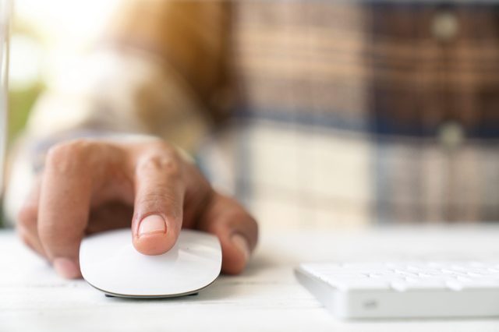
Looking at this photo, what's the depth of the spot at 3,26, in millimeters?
The camera is 348 mm from the spot at 3,26.
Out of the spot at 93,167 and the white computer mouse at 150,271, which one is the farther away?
Probably the spot at 93,167.
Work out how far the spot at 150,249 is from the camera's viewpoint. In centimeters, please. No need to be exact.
Estimated at 35 cm.
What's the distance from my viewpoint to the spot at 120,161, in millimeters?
417 mm from the camera.
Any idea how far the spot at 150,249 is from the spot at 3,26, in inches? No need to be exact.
The distance is about 4 in.
